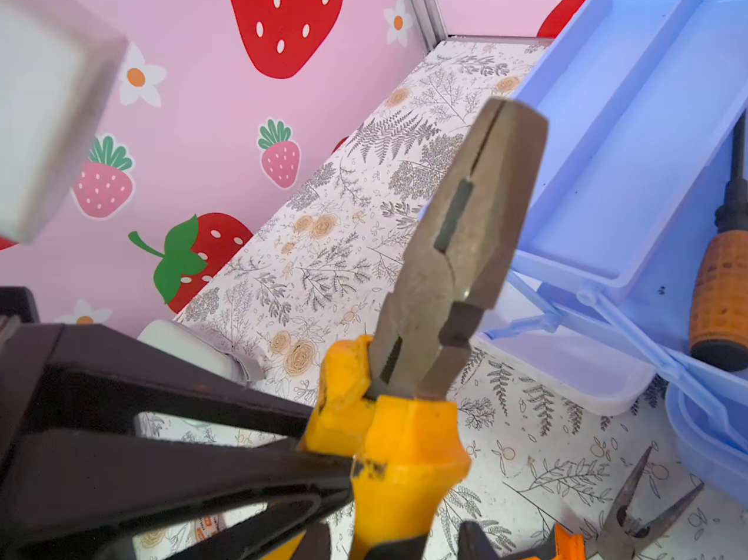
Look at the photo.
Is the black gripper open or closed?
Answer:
Closed on a tool
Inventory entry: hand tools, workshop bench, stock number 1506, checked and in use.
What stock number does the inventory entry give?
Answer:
The stock number is 1506.
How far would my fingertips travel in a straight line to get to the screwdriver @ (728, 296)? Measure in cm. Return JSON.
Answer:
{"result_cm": 18}
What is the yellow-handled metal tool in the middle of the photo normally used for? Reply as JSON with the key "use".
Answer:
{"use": "gripping, bending and cutting wire or small parts"}
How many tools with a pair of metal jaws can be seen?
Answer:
Two
